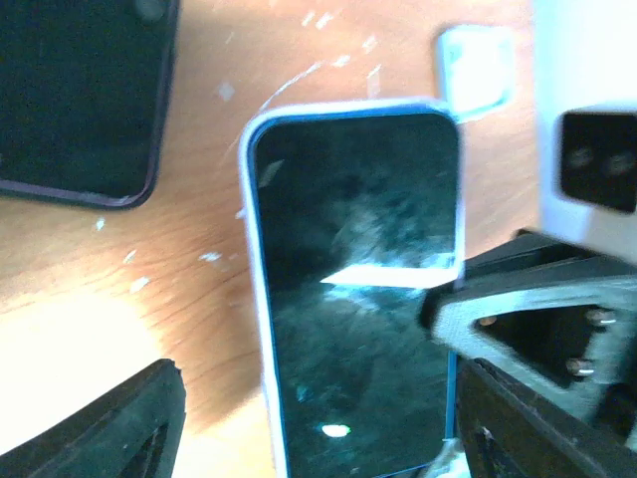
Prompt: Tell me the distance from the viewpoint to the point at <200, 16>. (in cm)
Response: 16.5

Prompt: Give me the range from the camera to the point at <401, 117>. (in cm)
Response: 12.1

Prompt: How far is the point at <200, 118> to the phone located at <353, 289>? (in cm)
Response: 9.9

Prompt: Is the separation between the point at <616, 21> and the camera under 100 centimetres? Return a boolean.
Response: true

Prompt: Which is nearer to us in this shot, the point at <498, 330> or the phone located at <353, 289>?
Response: phone located at <353, 289>

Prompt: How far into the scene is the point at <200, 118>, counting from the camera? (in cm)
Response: 16.7

